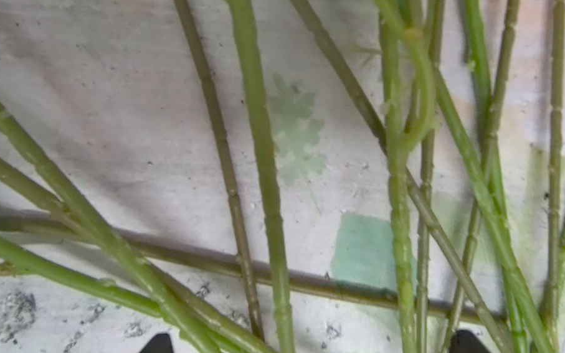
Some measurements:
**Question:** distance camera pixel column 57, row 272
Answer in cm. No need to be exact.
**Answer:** 14

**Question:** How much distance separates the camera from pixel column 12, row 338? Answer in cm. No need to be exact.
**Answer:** 16

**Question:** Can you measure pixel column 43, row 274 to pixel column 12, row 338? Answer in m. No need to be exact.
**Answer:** 0.03

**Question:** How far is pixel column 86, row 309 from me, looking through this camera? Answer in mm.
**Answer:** 155

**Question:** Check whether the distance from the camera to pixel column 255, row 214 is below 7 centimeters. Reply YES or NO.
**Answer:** NO.

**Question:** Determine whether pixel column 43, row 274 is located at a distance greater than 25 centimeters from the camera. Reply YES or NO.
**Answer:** NO.

